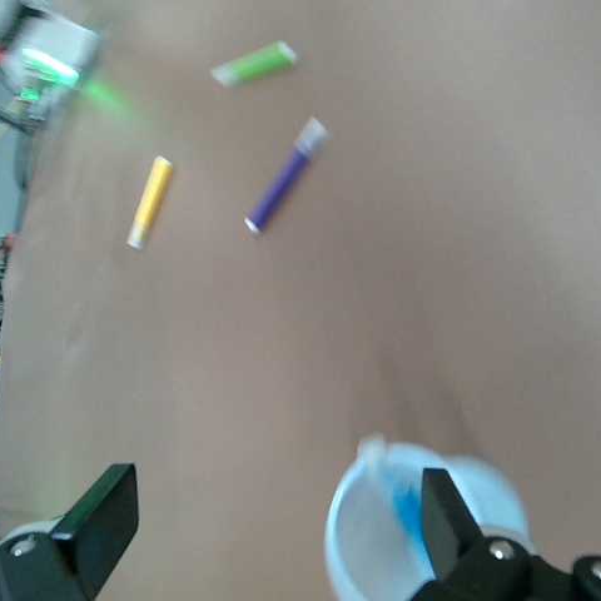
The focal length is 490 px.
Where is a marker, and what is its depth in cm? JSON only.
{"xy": [314, 134], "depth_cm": 50.4}
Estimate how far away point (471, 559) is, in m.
0.102
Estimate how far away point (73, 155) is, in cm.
88.2
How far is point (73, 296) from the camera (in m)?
0.735
